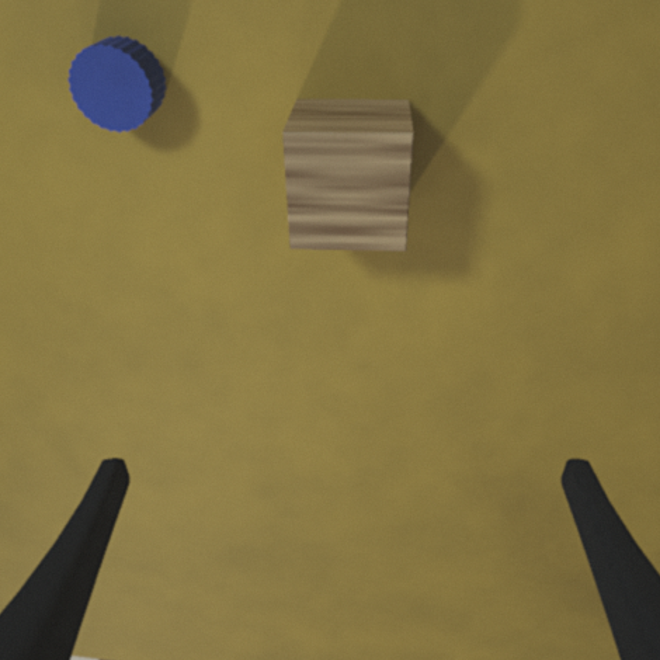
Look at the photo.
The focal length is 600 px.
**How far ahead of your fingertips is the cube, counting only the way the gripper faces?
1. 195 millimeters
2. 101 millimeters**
2

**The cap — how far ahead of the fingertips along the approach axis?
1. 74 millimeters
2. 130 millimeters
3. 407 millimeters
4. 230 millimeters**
2

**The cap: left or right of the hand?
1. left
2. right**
1

